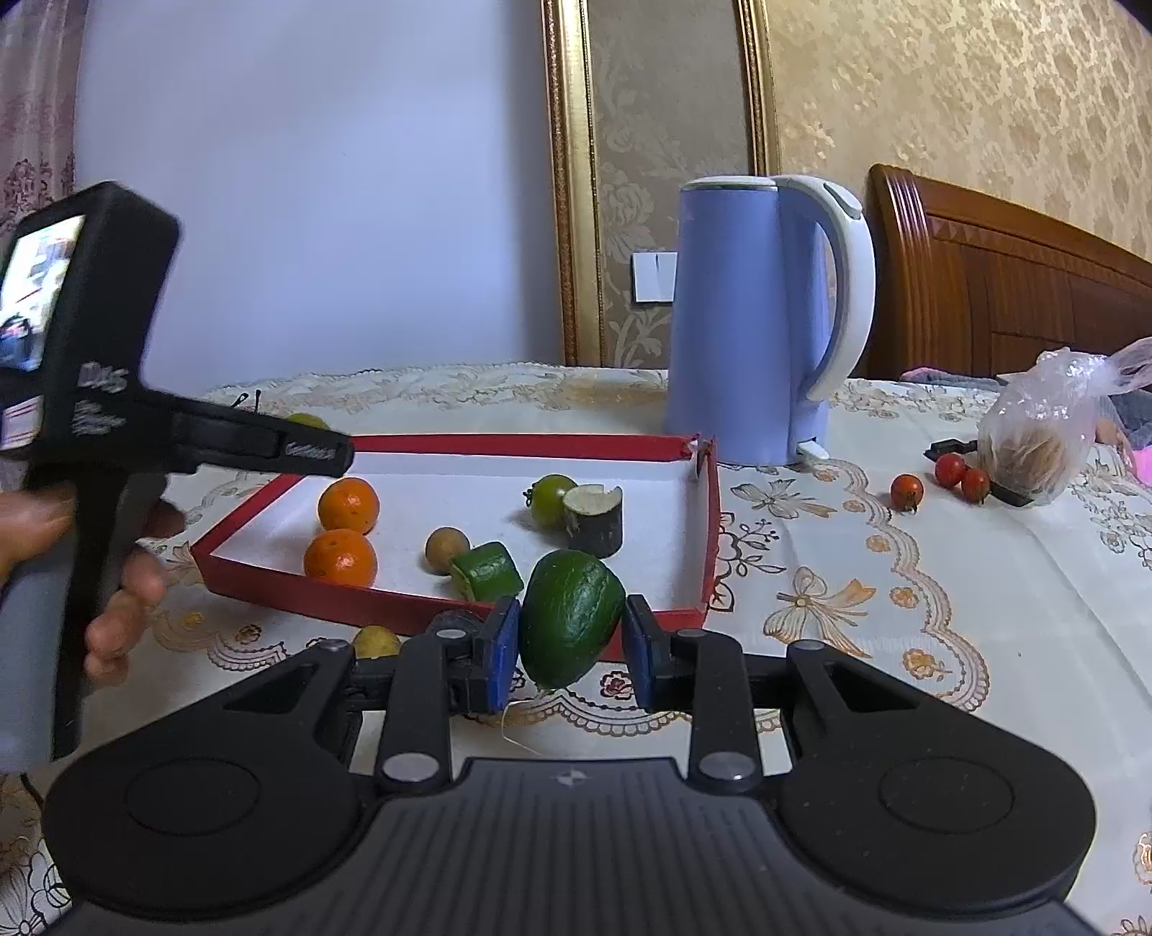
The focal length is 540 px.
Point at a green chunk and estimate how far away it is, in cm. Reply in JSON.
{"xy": [493, 573], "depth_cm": 27.1}
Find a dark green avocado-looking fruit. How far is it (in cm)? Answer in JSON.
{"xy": [570, 620], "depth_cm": 13.1}
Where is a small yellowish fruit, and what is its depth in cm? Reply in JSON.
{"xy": [376, 641], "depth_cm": 21.8}
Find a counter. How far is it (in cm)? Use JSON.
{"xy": [899, 577], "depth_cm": 27.3}
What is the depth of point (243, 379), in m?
1.046
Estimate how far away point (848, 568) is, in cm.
28.8
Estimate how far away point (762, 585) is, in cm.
28.3
